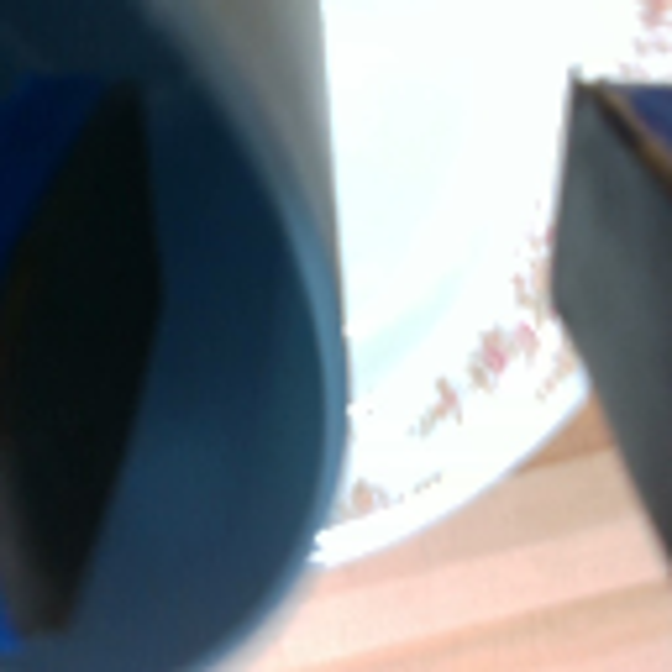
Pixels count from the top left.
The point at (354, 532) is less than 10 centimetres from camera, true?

nope

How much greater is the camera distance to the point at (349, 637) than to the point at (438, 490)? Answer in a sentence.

The distance from the camera to the point at (349, 637) exceeds that to the point at (438, 490) by 7.5 centimetres.

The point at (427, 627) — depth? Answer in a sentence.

From where the picture was taken, the point at (427, 627) is about 29.7 centimetres away.

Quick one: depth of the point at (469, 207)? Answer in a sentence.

The camera is separated from the point at (469, 207) by 18.0 centimetres.

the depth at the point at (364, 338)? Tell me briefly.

The point at (364, 338) sits 20.2 centimetres from the camera.

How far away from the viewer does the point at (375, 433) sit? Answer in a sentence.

From the lens, the point at (375, 433) is about 21.8 centimetres away.

